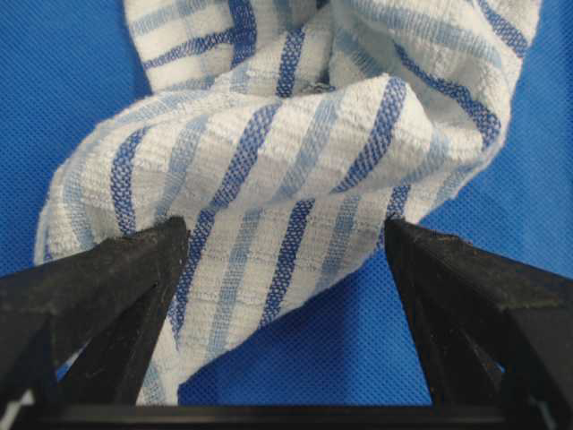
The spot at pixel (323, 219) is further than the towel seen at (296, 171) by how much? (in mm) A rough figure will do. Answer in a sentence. The spot at pixel (323, 219) is 25 mm farther back.
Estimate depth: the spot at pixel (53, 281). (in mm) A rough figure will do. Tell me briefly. 107 mm, roughly.
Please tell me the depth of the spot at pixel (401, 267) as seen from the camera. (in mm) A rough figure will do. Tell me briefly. About 147 mm from the camera.
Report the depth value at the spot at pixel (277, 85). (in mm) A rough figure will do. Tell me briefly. Close to 166 mm.
